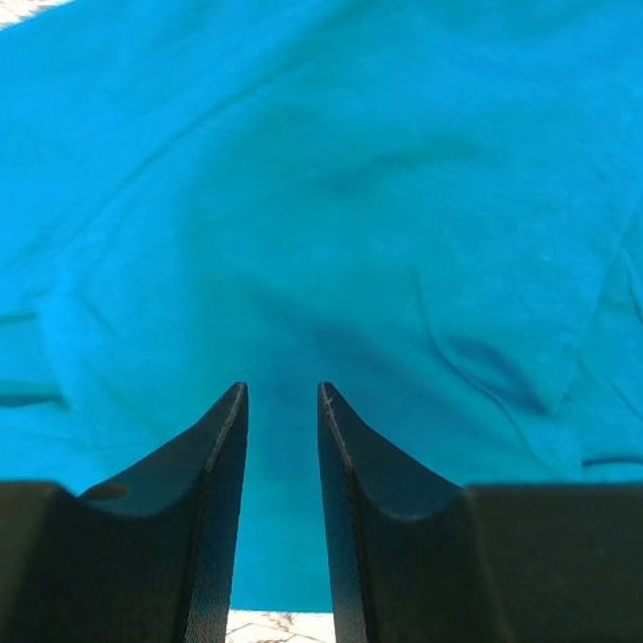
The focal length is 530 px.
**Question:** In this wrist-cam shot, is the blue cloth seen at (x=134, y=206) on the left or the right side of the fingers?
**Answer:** left

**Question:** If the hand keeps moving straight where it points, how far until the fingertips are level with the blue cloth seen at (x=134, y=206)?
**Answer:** 61 mm

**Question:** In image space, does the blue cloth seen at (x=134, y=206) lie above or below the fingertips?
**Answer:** above

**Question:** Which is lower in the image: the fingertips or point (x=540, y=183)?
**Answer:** the fingertips

